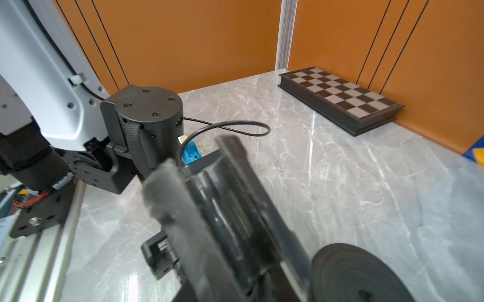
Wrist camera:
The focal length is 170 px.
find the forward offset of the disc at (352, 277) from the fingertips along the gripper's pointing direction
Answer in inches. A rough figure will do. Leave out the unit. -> 2
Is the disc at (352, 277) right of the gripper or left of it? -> right
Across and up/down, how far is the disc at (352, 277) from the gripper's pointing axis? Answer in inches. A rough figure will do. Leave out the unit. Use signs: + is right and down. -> (5, 5)
